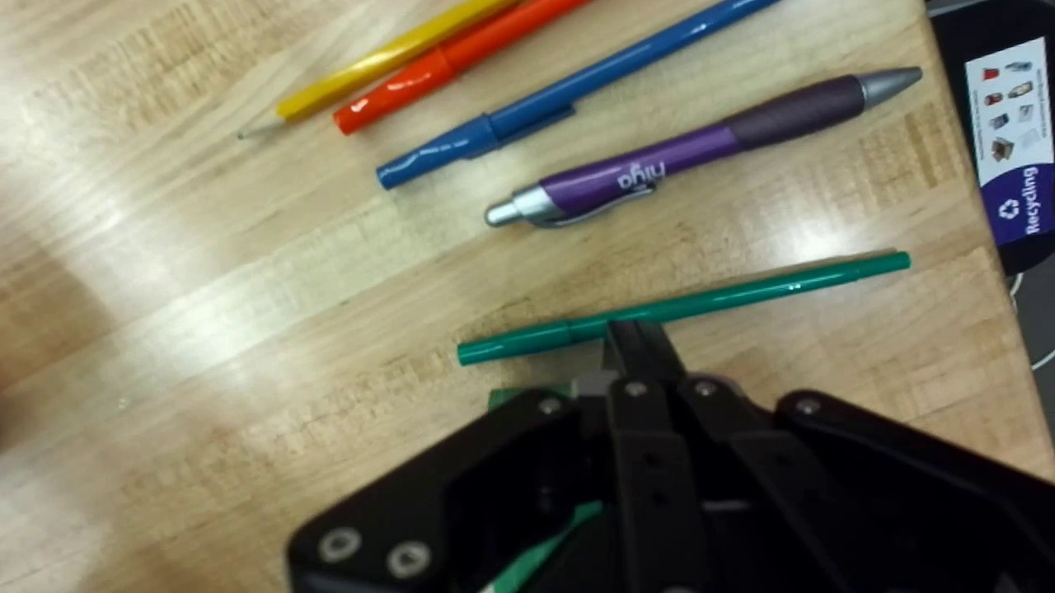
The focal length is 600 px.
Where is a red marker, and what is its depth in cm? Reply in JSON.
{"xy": [462, 58], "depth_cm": 18.3}
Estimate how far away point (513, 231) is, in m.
0.21
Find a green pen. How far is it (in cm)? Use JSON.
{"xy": [709, 301], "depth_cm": 20.4}
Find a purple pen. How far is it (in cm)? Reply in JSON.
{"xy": [651, 170], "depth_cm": 18.7}
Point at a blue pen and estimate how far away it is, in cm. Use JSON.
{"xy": [569, 92], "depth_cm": 18.5}
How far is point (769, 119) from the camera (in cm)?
18.3
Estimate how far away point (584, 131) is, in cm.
19.6
